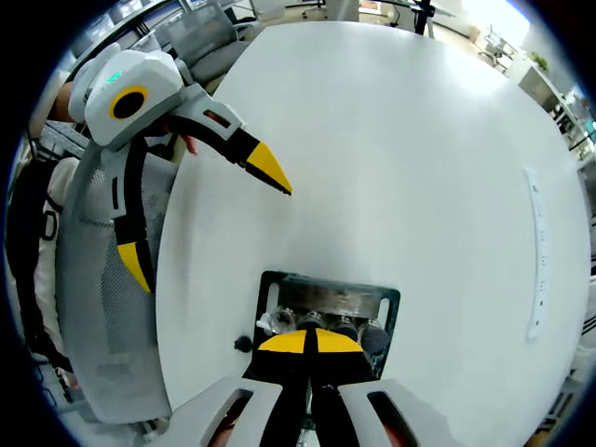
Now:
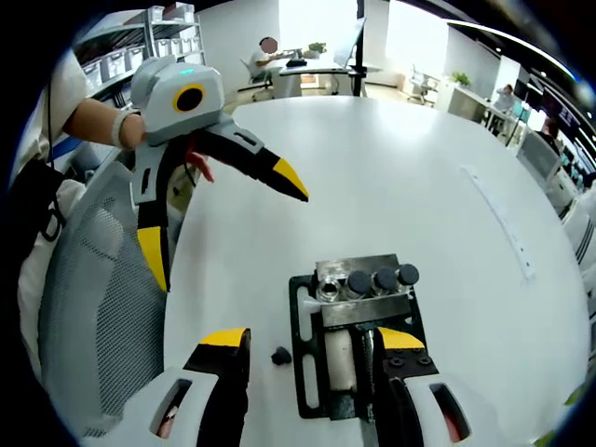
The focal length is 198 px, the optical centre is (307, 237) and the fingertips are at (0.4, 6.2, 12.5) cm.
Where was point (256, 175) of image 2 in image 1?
[233, 159]
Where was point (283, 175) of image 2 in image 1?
[258, 168]
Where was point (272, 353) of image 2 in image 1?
[235, 340]
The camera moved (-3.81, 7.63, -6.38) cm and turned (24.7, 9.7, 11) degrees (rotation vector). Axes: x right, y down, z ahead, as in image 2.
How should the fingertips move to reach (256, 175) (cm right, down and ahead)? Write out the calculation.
Match in image 1: (233, 159)
Lens distortion: large, but it mostly cancels out here
Without the rotation = (233, 159) rotated by (-24.7, -9.7, -11) degrees = (191, 264)
Shift in y = 264 - 175 = 89 px
Pixels from centre = 264 - 237 = 27 px
Depth = (focal length * move down - pixels from centre * move ahead) / shift = (198 * 7.63 - 27 * (-6.38)) / 89 = (1510.74 - (-172.26)) / 89 = 1683 / 89 = 18.9 cm
Right of the camera ≈ -5.2 cm
Down from the camera ≈ -6.3 cm
From the fingertips = (right, down, depth) - fingertips = (-5.2, -6.3, 18.9) - (0.4, 6.2, 12.5) = (-5.6, -12.5, 6.4) cm
If I closed now, would that point be between the fingertips? no
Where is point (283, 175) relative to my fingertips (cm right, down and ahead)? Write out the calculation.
Match in image 1: (258, 168)
Lens distortion: small
Without the rotation = (258, 168) rotated by (-24.7, -9.7, -11) degrees = (219, 268)
Shift in y = 268 - 175 = 93 px
Pixels from centre = 268 - 237 = 31 px
Depth = (focal length * move down - pixels from centre * move ahead) / shift = (198 * 7.63 - 31 * (-6.38)) / 93 = (1510.74 - (-197.78)) / 93 = 1708.52 / 93 = 18.4 cm
Right of the camera ≈ -2.3 cm
Down from the camera ≈ -6.0 cm
From the fingertips = (right, down, depth) - fingertips = (-2.3, -6.0, 18.4) - (0.4, 6.2, 12.5) = (-2.7, -12.2, 5.9) cm
If I closed now, would that point be between the fingertips? no
